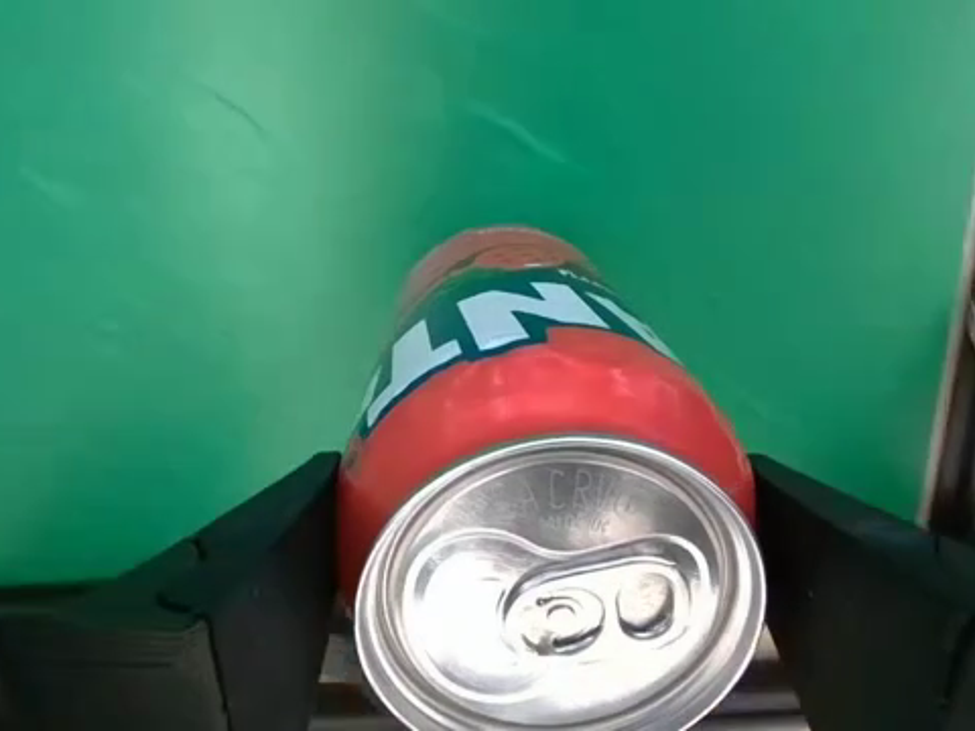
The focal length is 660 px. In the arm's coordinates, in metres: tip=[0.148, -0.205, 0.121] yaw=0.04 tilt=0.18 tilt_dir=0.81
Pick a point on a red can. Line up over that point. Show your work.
Red can: at (549, 506)
Going straight down, the gripper lands at: (542, 486)
Error right in the image ≈ -0.005 m
Error up in the image ≈ 0.007 m, after correcting for the viewing angle (in raw pixels, the point is below the landing spot)
Image right, in the arm's axes = (cos(yaw), sin(yaw)) = (cos(0.04), sin(0.04)) = (0.999, 0.040)
Image up, in the arm's axes = (-sin(yaw), cos(yaw)) = (-0.040, 0.999)
Move = error right × image right + error up × image up = -0.005 × (0.999, 0.040) + 0.007 × (-0.040, 0.999) = (-0.005, 0.007) m
New position = tip + move = (0.148, -0.205) + (-0.005, 0.007) = (0.143, -0.198) m
Length of the move = √((-0.005)² + 0.007²) = 0.009 m
Already lined up (within 0.02 m)? 0.009 < 0.02, so yes
